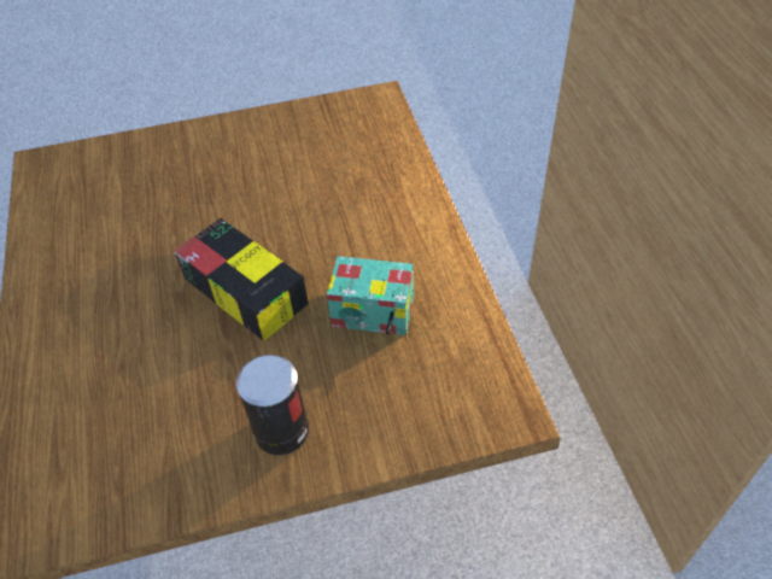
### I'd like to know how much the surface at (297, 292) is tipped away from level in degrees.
90 deg

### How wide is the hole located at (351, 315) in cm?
3.5 cm

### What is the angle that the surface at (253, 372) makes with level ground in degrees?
0 deg

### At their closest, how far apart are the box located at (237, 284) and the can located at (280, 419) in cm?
10.8 cm

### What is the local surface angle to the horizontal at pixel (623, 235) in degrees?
90 deg

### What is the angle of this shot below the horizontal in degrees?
50 deg

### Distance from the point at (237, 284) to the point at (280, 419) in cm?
23.3 cm

